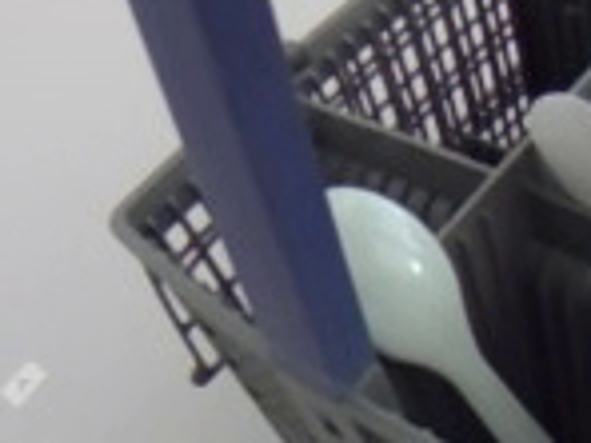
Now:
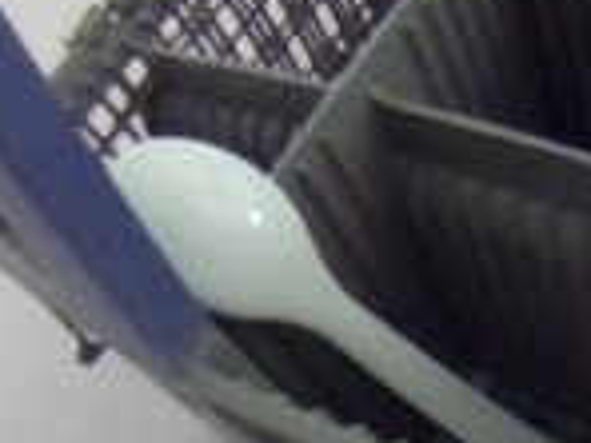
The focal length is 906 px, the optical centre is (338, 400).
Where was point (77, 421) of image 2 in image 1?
out of view
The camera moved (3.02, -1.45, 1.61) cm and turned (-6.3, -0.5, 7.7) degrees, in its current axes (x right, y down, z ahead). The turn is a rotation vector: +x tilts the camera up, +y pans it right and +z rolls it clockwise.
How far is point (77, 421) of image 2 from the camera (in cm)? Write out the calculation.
In image 1: out of view, so can't triangulate
Estimated depth ~ 29.8 cm
